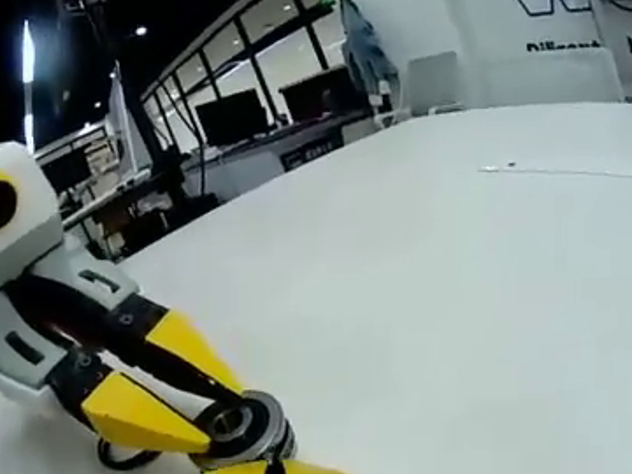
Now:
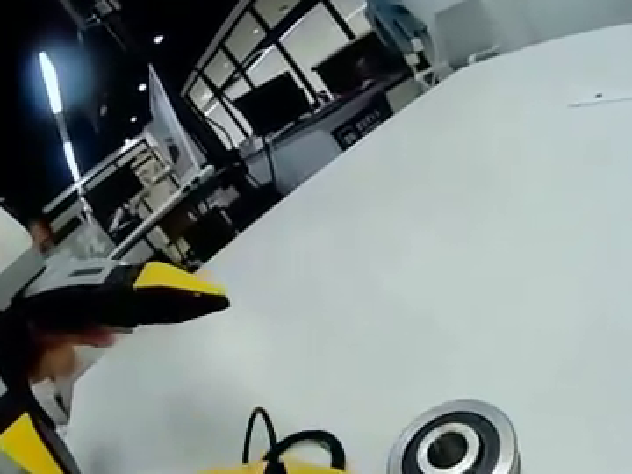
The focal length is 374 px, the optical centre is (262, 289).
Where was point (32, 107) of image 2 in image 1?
[9, 70]
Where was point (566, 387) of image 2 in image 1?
[350, 403]
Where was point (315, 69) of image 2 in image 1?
[282, 91]
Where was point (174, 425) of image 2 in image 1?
hidden
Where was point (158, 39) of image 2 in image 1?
[141, 31]
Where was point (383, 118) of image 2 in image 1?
[333, 149]
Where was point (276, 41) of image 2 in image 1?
[252, 56]
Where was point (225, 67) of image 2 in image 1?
[197, 71]
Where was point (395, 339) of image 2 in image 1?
[238, 346]
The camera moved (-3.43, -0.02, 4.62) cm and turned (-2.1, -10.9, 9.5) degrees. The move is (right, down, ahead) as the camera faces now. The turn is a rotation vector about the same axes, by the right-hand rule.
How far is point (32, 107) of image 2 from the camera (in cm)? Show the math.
Match in image 1: (9, 70)
Lens distortion: too large to triangulate
Estimated depth ≈ 293.0 cm
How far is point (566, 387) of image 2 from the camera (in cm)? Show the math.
Match in image 1: (350, 403)
Lens distortion: too large to triangulate
Estimated depth ≈ 9.6 cm
